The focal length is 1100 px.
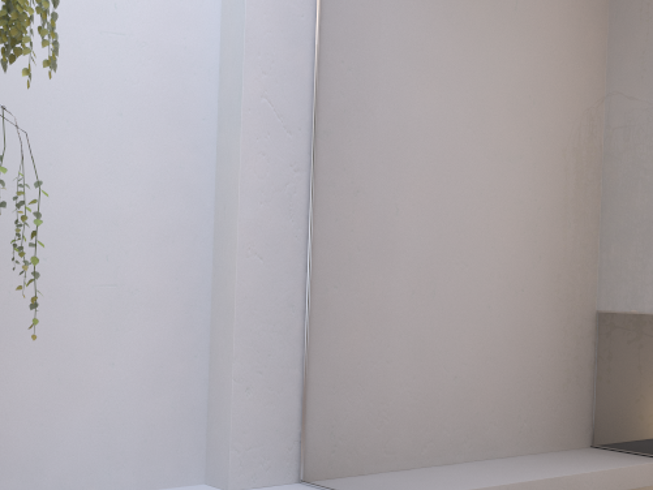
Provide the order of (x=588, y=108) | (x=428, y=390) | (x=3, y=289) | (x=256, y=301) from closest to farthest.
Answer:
(x=588, y=108)
(x=428, y=390)
(x=3, y=289)
(x=256, y=301)

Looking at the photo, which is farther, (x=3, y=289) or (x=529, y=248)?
(x=3, y=289)

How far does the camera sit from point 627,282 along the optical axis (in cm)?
287

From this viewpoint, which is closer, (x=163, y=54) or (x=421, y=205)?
(x=421, y=205)

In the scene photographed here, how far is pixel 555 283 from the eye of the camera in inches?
123

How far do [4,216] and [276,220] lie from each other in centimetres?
90

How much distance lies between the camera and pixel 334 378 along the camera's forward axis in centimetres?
409

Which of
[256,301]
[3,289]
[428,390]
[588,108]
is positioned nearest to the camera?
[588,108]

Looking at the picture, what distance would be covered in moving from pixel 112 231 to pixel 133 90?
50 centimetres

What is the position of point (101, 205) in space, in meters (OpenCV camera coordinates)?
(-0.76, -0.13, 4.08)

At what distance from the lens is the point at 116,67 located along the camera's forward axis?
4.12 meters

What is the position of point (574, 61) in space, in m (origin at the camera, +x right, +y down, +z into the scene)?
(0.69, -0.53, 3.10)

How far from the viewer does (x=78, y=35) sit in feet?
13.3

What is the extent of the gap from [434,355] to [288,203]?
969mm

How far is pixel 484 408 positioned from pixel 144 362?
137 cm

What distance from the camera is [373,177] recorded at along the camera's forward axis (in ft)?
12.9

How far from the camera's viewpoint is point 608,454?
2.90 meters

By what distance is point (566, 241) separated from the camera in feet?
10.1

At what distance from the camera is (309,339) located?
4.25 metres

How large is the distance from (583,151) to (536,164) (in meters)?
0.20

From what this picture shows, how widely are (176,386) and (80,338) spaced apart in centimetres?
40

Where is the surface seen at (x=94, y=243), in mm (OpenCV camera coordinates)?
(-777, 0, 4067)

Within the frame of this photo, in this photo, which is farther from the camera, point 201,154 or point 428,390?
point 201,154
